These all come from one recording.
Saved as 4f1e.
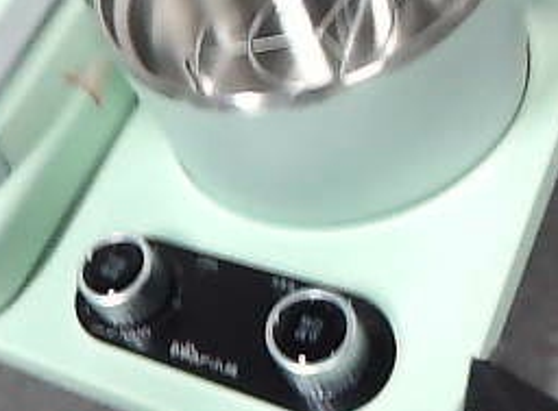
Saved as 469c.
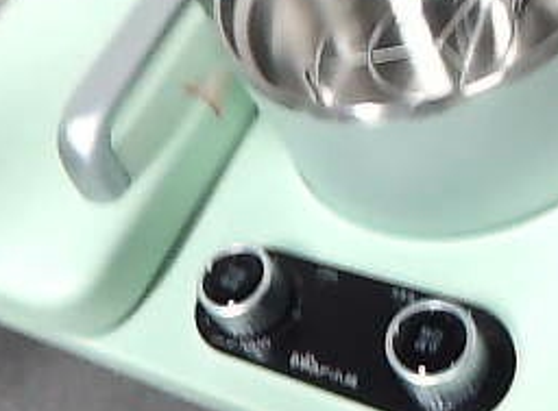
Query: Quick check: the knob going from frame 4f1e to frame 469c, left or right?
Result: Right
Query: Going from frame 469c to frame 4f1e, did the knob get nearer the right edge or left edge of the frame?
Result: Left edge
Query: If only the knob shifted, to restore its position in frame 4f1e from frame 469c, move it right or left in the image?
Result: Left
